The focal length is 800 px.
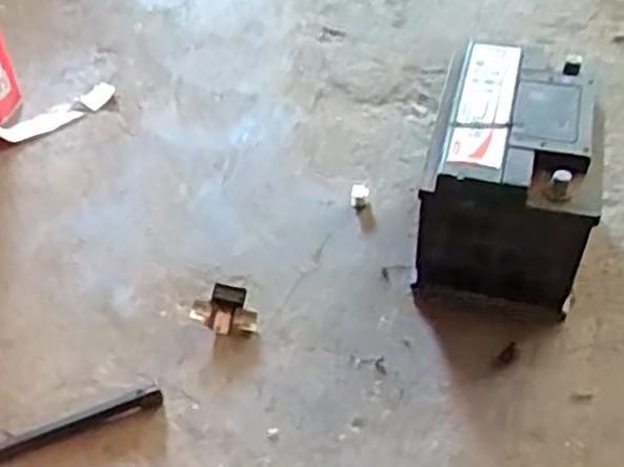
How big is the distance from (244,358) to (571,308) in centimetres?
35.3

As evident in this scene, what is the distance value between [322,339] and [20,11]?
0.837 metres

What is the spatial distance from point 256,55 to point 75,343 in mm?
580

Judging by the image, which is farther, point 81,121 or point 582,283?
point 81,121

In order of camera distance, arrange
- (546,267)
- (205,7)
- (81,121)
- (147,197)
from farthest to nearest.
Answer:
1. (205,7)
2. (81,121)
3. (147,197)
4. (546,267)

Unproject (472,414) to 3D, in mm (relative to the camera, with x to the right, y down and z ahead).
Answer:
(158, 178, 784)

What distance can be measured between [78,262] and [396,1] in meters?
0.647

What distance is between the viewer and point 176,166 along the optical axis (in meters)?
1.039

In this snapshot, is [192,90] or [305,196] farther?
[192,90]

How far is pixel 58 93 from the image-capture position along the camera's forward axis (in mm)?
1200

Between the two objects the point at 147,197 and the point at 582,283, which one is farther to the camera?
the point at 147,197

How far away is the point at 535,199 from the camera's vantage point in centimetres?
74.7

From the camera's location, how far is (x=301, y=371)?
0.849m

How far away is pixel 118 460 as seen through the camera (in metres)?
0.766

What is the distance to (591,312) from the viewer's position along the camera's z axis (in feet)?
2.809

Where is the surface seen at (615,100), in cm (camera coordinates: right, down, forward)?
(40.7, -17.9, 108.9)

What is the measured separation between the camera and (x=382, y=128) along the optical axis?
1091 mm

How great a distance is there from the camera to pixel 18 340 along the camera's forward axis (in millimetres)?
861

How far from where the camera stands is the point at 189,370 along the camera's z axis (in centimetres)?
85.3

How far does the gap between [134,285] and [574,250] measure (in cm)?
48.3

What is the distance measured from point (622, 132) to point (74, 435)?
0.765 meters

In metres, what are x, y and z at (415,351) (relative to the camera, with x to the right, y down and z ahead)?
(0.108, 0.125, 0.842)

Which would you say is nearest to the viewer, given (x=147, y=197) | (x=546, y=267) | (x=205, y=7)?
(x=546, y=267)
